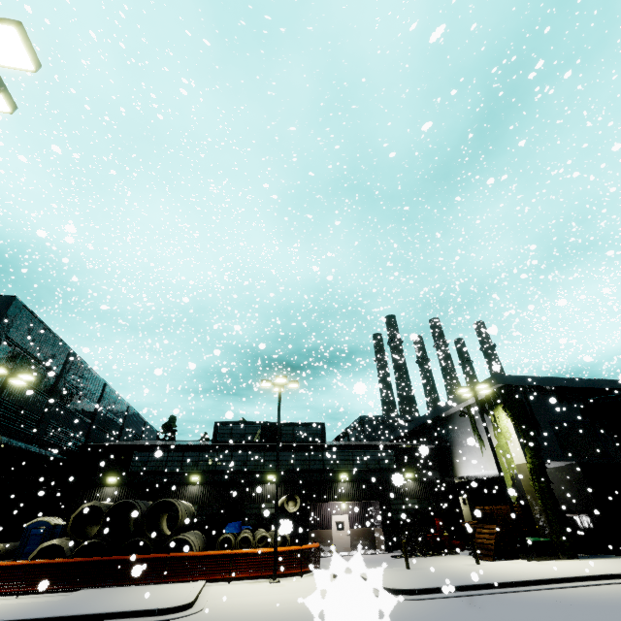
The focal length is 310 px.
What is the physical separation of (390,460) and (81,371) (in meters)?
29.5

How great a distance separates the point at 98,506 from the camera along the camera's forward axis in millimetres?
18234

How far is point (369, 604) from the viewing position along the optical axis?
0.61 m

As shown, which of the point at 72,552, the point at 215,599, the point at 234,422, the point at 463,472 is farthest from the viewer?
the point at 234,422

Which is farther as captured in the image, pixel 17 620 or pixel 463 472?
pixel 463 472

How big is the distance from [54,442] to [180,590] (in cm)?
1997

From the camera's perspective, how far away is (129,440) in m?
41.5

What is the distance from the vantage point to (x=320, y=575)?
2.11 ft

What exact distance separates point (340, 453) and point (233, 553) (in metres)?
13.7

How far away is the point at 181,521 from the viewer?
1753 centimetres

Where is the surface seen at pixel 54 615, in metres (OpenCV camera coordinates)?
(-8.32, 9.94, 10.11)

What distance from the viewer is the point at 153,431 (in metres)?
51.1

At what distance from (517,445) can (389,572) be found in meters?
11.9

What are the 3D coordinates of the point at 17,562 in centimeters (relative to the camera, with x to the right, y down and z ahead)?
(-1333, 1147, 1415)

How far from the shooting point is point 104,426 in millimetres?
34188

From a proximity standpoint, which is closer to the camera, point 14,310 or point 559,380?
point 14,310

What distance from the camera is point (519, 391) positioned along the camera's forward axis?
23453mm

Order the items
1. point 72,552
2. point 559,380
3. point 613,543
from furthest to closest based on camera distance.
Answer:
point 559,380, point 613,543, point 72,552

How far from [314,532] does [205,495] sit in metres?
9.55

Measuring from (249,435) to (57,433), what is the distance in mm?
15868

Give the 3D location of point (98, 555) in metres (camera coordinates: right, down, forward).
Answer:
(-12.76, 14.75, 18.69)

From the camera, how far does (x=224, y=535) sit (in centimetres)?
1848

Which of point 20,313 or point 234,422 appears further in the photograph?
point 234,422
